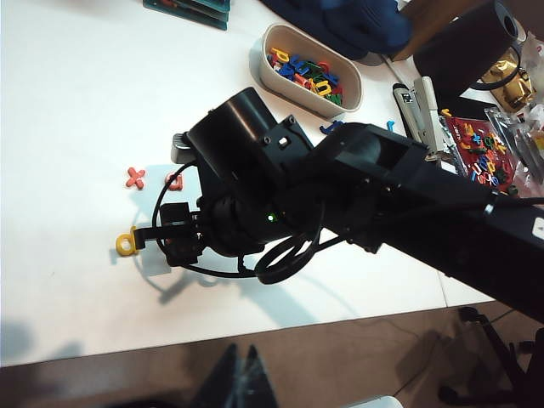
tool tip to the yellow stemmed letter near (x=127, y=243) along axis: 0.296 m
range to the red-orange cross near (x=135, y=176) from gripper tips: 0.411 m
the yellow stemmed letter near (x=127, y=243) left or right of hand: Left
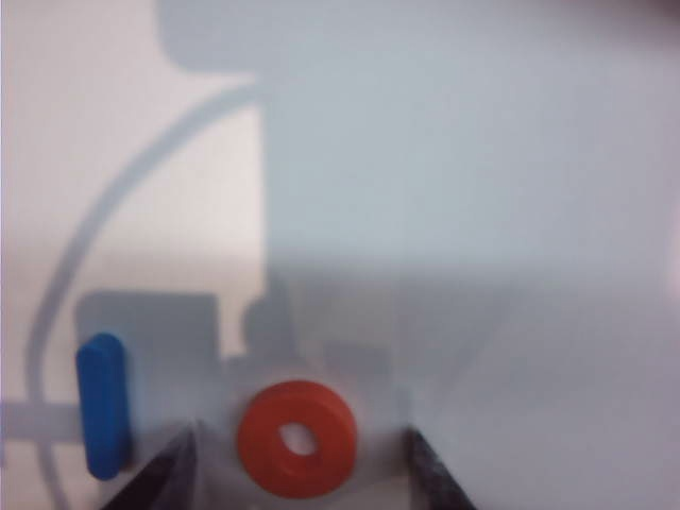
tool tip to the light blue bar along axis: 0.006 m
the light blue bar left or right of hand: Left
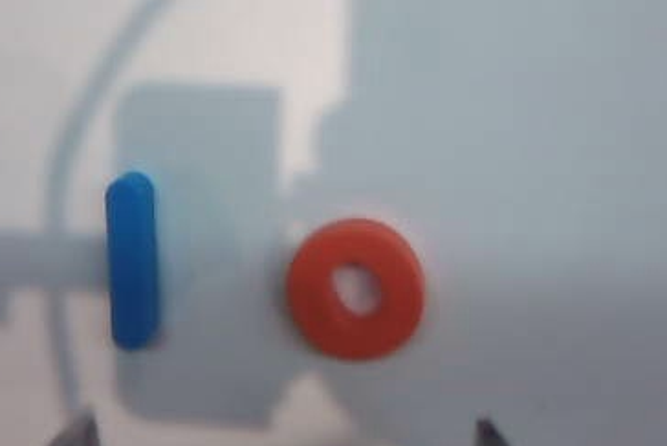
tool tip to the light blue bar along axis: 0.053 m
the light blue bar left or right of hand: Left
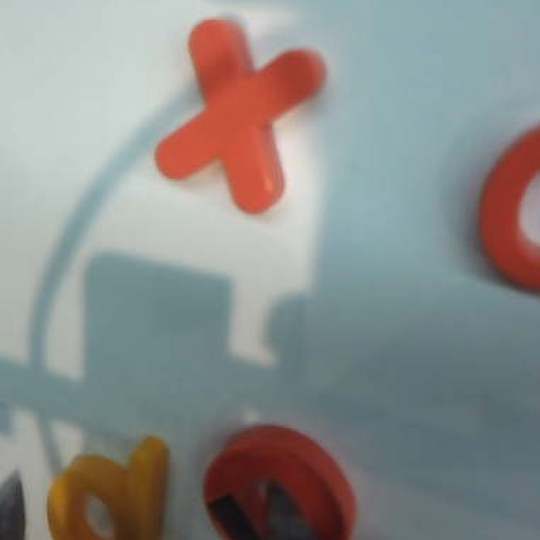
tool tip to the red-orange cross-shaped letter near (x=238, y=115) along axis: 0.025 m
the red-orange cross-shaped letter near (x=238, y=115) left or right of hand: Right
